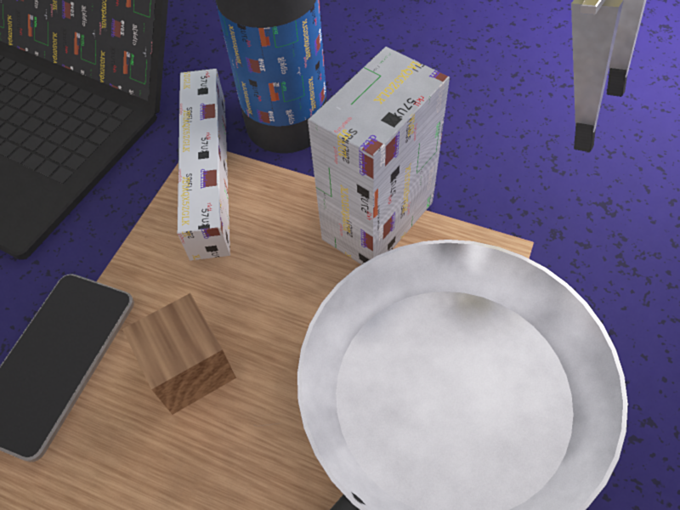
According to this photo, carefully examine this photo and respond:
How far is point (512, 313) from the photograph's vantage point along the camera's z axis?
1.782 feet

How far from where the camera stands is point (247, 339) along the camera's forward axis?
545 mm

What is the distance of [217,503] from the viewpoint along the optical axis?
1.557 feet

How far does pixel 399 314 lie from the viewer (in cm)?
54.7

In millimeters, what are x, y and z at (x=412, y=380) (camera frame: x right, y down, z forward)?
(59, 101, 515)

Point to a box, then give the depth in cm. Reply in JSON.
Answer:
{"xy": [202, 167], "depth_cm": 58.8}

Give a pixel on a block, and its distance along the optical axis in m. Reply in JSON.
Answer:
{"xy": [178, 354], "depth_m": 0.477}

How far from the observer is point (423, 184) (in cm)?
56.1

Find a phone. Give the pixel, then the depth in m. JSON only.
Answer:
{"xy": [56, 362], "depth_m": 0.532}

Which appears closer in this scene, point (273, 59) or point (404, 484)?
point (404, 484)

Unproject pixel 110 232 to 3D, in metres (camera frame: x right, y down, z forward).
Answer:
(-0.221, -0.022, 0.613)

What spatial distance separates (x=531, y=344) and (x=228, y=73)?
44.5 centimetres

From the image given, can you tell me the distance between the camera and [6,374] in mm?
528

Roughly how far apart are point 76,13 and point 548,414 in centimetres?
60.7

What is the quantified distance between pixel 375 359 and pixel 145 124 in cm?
35.5

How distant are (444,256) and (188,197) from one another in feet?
0.76

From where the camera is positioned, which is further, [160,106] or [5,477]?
[160,106]

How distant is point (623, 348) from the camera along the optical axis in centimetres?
52.9

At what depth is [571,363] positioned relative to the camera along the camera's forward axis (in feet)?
1.67
